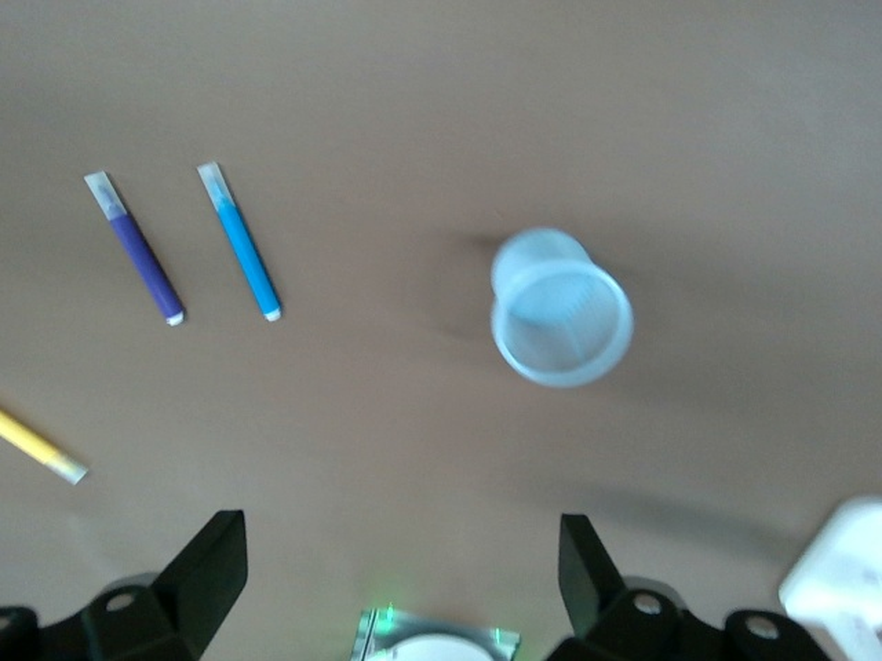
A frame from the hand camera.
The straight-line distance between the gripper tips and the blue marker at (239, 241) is 0.335 m.
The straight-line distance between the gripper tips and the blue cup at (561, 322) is 0.313 m.
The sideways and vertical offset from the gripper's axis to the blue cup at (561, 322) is 0.112 m to the right and 0.035 m up.
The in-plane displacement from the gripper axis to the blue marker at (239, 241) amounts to 0.152 m to the left and 0.102 m up.
